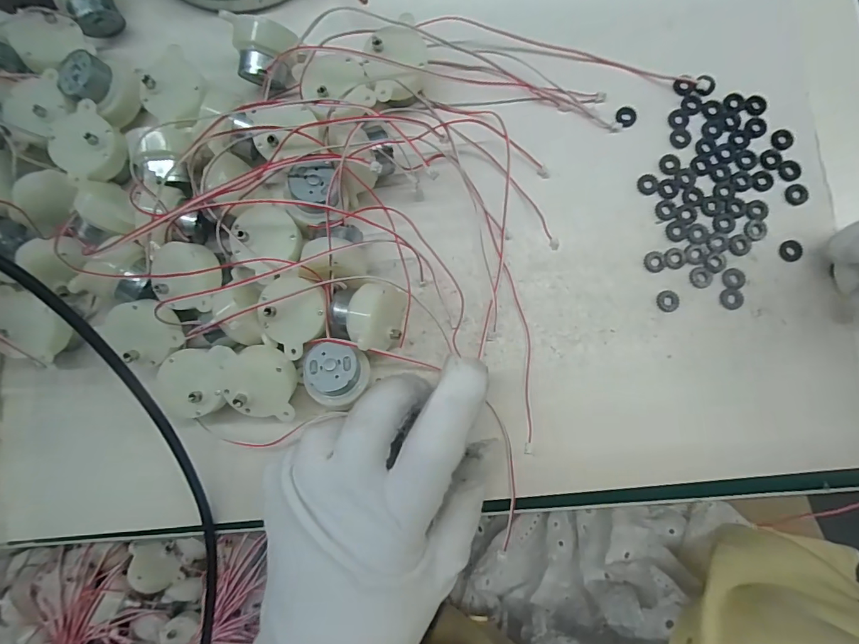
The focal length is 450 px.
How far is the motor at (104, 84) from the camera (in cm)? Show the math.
Edges: (63, 60), (140, 109)
Physical span ≈ 4.8 cm
Span in pixels = √((140 − 63)² + (109 − 60)²) = 91 px
Distance = focal length × physical span / span in pixels = 450 × 4.8 / 91 = 23.7 cm
